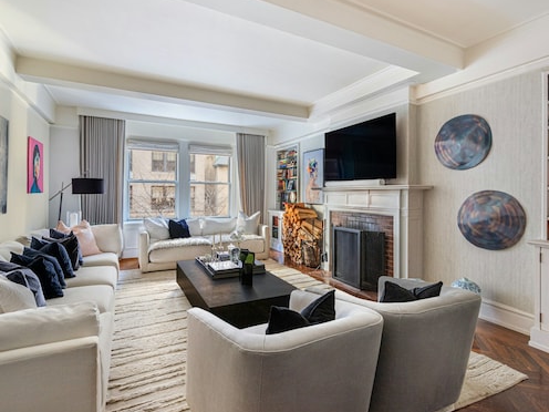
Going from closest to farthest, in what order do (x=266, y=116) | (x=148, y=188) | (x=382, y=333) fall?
(x=382, y=333), (x=266, y=116), (x=148, y=188)

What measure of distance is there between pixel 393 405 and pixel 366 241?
2.56 meters

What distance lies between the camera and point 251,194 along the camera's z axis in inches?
264

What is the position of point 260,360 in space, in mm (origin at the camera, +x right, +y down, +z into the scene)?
(-47, 547, 1089)

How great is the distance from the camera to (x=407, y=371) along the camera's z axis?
1486 millimetres

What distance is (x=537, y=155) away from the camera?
2543mm

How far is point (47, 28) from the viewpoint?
271 cm

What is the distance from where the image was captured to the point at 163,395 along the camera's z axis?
6.34ft

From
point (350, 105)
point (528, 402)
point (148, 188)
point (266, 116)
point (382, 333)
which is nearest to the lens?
point (382, 333)

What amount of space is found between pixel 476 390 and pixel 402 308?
1.09 metres

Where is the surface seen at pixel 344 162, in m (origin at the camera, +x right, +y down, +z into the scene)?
(1.03, -0.64, 4.32)

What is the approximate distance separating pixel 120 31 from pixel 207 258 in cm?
255

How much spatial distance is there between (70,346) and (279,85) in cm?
371

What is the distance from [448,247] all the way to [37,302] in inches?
146

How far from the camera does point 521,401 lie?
1.84 meters

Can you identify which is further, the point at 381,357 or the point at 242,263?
the point at 242,263

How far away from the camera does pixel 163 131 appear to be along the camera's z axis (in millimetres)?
6072

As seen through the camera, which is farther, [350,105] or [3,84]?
[350,105]

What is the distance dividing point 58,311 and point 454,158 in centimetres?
359

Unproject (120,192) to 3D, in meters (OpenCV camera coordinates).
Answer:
(-2.84, -0.27, 5.62)

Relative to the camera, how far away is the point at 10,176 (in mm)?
3275

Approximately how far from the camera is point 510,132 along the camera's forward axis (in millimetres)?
2721

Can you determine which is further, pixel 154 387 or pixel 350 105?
pixel 350 105
